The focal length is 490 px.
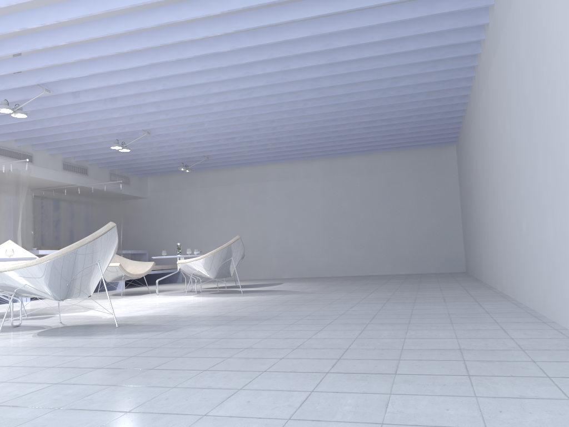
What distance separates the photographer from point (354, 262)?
33.7ft

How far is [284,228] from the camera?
35.3ft

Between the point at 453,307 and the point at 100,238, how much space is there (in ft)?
8.71

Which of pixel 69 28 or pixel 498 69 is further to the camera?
pixel 69 28

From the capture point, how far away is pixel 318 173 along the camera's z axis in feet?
34.9

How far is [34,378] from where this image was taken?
1976 millimetres

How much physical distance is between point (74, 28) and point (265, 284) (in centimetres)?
519

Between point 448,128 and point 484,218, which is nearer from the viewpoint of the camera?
point 484,218

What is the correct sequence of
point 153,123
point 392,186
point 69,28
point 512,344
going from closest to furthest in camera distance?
point 512,344 < point 69,28 < point 153,123 < point 392,186

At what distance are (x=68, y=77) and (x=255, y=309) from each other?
10.5ft

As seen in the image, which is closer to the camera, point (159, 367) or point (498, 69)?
point (159, 367)

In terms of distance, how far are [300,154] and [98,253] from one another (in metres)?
6.77

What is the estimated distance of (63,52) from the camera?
16.0ft

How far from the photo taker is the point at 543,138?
2.78 metres

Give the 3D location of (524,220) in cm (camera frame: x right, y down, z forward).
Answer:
(170, 5, 350)

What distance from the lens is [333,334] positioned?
2.74 metres

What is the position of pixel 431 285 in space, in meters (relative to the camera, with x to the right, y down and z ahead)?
(1.87, 0.92, 6.28)

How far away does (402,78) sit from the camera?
6.00 m

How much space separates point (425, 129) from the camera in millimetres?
8264

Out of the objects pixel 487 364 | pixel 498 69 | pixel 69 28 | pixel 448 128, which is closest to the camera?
pixel 487 364

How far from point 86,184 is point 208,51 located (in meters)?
5.41

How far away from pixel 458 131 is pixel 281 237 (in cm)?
427

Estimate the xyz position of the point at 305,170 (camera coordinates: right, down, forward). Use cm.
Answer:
(45, -93, 1072)
